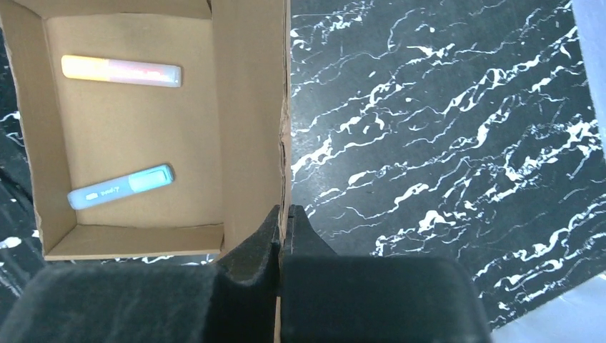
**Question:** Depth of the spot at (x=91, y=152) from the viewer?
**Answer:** ~34.8 cm

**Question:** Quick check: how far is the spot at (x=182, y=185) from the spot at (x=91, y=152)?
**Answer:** ~10.6 cm

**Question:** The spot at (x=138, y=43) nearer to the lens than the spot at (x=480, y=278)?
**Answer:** yes

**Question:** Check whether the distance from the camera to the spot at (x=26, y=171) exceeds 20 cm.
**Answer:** yes

